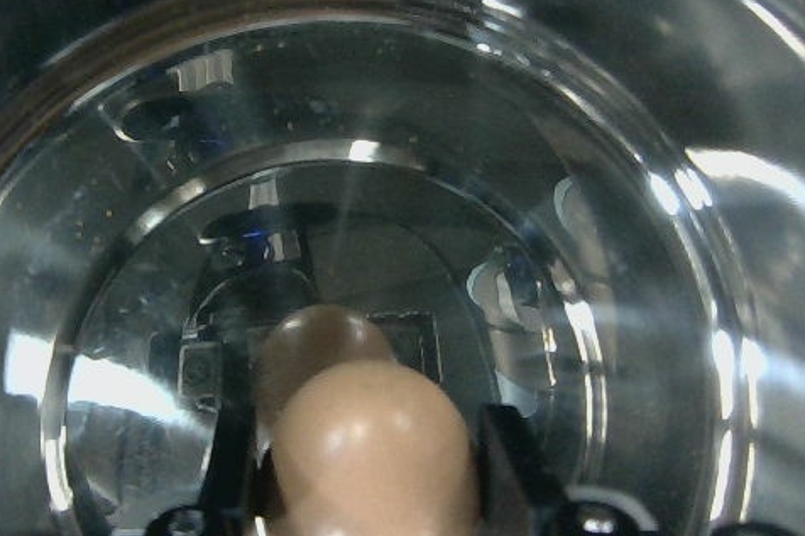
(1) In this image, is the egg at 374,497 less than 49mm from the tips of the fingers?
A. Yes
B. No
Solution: A.
